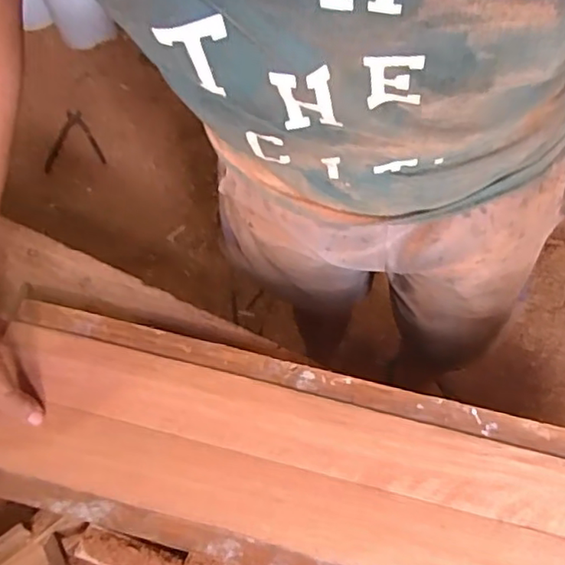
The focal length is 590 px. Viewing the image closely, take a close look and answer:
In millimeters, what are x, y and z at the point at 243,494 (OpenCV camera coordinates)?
(-37, 205, 555)

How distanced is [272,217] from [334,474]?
28.2cm

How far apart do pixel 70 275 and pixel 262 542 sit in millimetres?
382

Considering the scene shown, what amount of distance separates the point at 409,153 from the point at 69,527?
564 mm

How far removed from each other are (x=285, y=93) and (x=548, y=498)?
41.8 cm

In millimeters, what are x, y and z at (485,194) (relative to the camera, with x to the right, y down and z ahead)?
(196, -83, 569)

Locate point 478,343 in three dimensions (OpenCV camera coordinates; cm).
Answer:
(26.5, 8.3, 77.8)

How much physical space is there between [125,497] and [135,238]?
41.86 inches

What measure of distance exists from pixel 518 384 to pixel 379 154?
93.9 cm

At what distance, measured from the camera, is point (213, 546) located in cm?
53.1

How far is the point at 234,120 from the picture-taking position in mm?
423

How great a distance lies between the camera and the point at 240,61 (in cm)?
35.8

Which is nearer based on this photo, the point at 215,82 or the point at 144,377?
the point at 215,82

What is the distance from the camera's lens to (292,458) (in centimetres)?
55.9

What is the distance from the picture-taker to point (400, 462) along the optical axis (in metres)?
0.54

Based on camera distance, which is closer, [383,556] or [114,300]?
[383,556]

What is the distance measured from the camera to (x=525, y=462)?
531 mm

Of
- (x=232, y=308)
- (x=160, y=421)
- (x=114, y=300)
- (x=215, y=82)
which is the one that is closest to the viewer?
(x=215, y=82)

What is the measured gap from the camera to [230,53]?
352 millimetres

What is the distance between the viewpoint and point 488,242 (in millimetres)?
618

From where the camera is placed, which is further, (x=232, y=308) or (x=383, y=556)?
(x=232, y=308)

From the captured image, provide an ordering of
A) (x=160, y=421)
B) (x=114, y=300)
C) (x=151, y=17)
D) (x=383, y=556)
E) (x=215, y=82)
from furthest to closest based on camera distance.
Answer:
(x=114, y=300)
(x=160, y=421)
(x=383, y=556)
(x=215, y=82)
(x=151, y=17)

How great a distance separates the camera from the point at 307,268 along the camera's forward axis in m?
0.78
